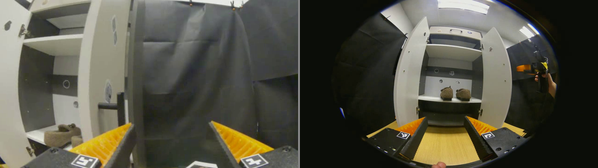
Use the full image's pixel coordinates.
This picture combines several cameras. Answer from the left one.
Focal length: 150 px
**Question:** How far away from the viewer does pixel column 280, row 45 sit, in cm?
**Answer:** 56.7 cm.

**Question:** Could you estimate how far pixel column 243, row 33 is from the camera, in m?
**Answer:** 0.873 m.

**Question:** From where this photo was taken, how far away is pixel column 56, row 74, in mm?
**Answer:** 705 mm.

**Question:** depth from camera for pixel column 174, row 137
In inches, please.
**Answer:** 37.7 in.

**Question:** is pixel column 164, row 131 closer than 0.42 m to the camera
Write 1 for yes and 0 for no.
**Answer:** 0

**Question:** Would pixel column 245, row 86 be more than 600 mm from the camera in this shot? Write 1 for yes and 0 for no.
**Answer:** 1

